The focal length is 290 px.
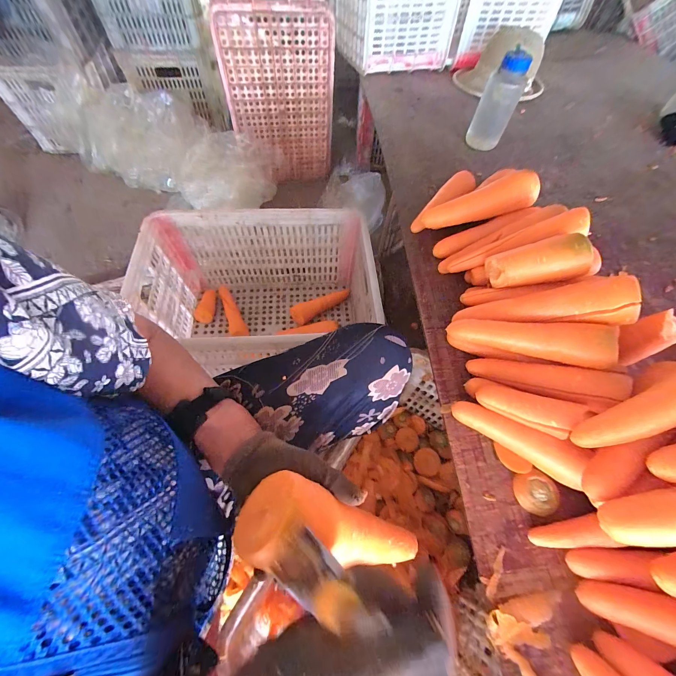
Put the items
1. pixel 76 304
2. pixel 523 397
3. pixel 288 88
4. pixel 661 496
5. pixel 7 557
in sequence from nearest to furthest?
pixel 7 557 → pixel 76 304 → pixel 661 496 → pixel 523 397 → pixel 288 88

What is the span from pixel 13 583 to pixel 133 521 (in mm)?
68

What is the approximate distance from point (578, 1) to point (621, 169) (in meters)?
0.83

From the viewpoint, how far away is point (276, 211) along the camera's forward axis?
69.2 centimetres

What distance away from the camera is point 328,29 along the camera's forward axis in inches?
31.57

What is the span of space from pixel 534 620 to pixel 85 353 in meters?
0.51

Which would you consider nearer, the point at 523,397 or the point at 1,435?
the point at 1,435

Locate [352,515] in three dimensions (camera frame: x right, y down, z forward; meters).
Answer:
(0.015, 0.181, 0.294)

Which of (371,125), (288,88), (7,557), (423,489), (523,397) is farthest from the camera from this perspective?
(371,125)

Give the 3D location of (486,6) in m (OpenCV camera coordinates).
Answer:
(0.431, -0.962, 0.836)

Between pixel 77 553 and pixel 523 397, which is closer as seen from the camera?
pixel 77 553

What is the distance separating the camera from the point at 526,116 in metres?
0.81

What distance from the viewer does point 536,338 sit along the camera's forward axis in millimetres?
391

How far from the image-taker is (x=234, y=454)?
1.019 ft

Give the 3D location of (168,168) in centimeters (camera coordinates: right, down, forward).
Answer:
(-60.4, -60.3, 102.8)

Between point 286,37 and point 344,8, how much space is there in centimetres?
34.8

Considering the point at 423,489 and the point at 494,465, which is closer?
the point at 494,465

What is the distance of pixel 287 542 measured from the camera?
0.23 m

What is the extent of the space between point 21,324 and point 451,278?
0.54 meters

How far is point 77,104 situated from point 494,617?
1682 mm

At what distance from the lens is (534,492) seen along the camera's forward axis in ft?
1.19

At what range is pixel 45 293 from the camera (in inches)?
7.89

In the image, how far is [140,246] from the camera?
619mm
